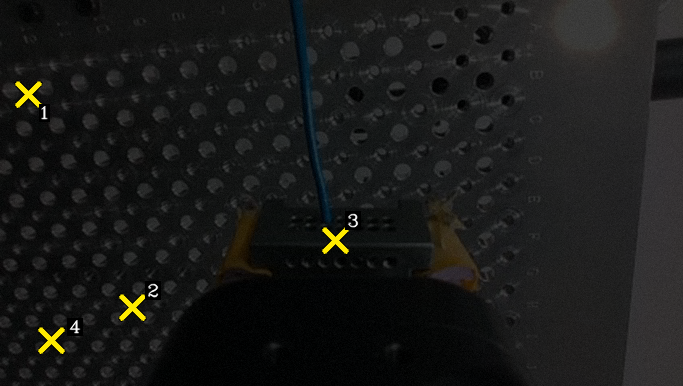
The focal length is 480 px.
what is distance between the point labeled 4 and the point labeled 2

That's roughly 6.6 cm.

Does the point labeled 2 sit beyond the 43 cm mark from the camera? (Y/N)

N

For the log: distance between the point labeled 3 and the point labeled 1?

Close to 23.0 cm.

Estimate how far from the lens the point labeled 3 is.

It's about 10.9 cm away.

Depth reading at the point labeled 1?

It's about 25.6 cm away.

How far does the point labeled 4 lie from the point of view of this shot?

About 31.0 cm.

